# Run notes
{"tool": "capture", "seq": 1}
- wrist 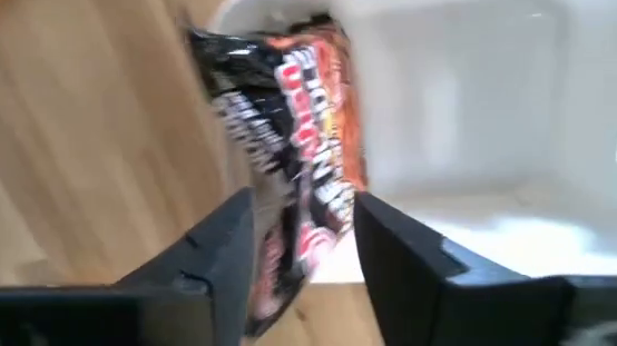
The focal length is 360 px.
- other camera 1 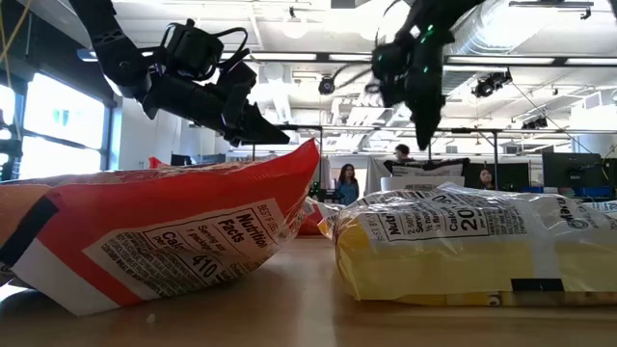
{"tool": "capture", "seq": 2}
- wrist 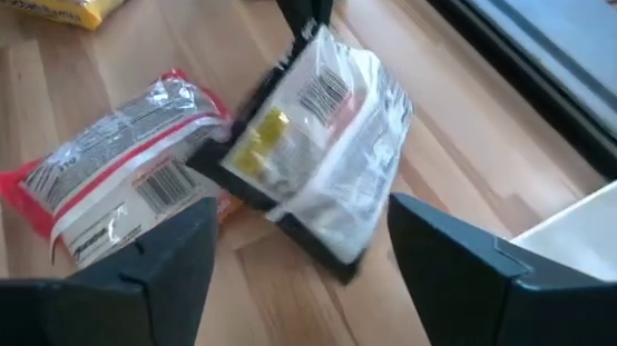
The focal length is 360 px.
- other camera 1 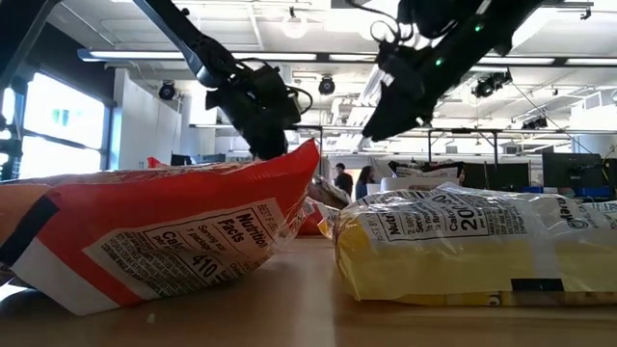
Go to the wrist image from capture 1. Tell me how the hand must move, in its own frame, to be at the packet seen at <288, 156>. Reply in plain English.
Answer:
0.2 in left, 0.2 in up and 1.0 in forward from the fingertips.
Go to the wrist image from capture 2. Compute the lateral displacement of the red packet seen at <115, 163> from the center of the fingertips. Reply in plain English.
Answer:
Looks like 4.2 in left.
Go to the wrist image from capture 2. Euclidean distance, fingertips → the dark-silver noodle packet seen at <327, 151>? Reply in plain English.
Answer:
The gap is 4.2 in.
